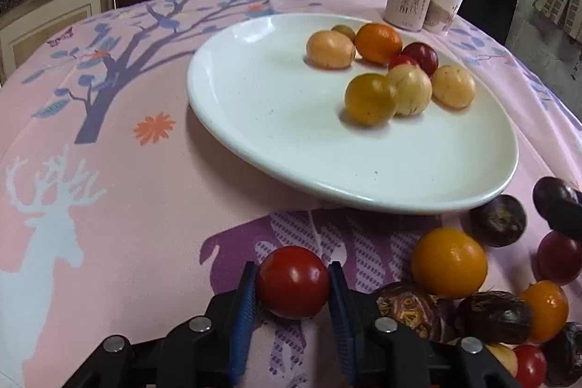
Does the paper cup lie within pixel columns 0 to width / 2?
no
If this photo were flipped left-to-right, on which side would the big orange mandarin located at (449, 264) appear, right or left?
left
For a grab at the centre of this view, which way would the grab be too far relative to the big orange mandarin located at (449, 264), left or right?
left
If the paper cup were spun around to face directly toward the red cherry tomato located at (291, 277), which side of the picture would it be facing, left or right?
left
